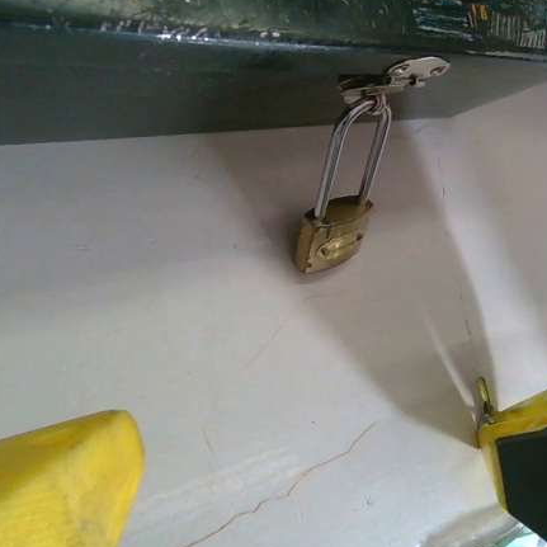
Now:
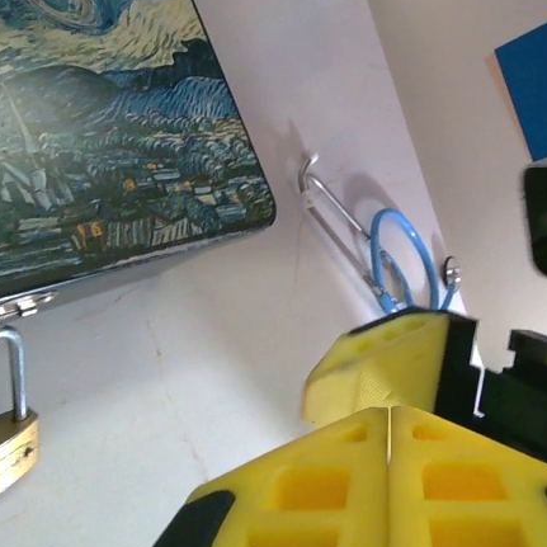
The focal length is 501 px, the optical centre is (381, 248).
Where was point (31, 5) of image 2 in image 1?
out of view
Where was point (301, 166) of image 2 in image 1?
out of view
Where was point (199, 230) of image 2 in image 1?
out of view
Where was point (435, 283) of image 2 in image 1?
out of view
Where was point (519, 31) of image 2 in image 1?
out of view
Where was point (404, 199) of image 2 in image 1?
out of view
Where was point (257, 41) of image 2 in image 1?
out of view
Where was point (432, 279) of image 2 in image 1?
out of view
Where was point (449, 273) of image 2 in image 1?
out of view
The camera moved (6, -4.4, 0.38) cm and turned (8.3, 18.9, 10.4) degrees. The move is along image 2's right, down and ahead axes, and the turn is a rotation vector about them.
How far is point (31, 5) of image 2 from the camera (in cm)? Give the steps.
Match in image 1: out of view, so can't triangulate
Estimated depth ≈ 16.6 cm
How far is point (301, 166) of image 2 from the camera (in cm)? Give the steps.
Match in image 1: out of view, so can't triangulate
Estimated depth ≈ 42.8 cm
